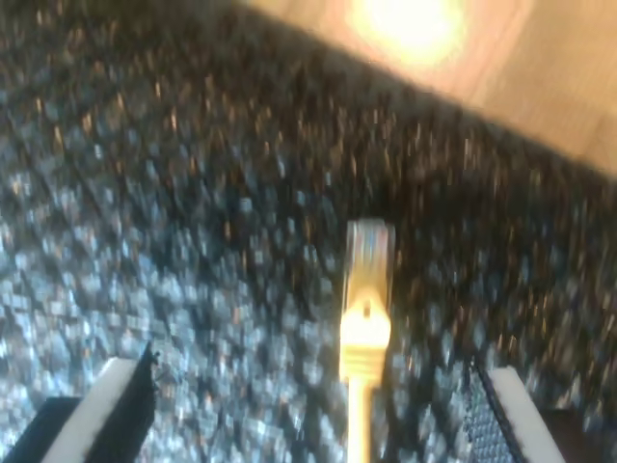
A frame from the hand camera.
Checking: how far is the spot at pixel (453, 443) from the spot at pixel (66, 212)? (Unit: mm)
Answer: roughly 120mm
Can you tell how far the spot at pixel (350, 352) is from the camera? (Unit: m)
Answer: roughly 0.146m
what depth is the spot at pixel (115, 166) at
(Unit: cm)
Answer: roughly 14.6cm
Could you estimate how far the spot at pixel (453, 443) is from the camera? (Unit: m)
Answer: roughly 0.164m
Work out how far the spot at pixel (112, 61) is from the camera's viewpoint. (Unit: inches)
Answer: roughly 5.6in
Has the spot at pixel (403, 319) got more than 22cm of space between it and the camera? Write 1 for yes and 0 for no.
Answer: 0
